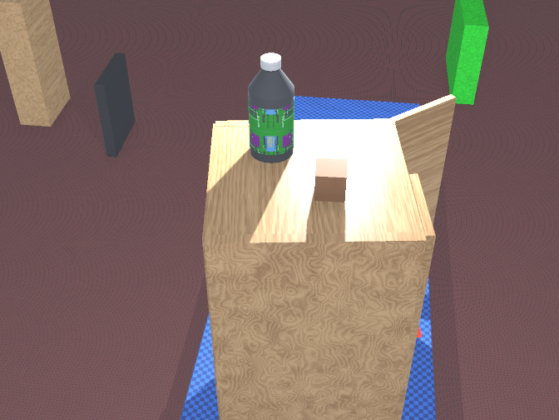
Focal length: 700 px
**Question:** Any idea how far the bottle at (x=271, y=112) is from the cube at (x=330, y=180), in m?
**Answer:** Around 0.136 m.

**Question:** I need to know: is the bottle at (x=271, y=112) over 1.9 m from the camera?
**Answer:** Nope.

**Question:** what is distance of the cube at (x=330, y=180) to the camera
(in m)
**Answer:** Around 0.988 m.

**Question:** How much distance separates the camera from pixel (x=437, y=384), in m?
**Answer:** Around 2.668 m.

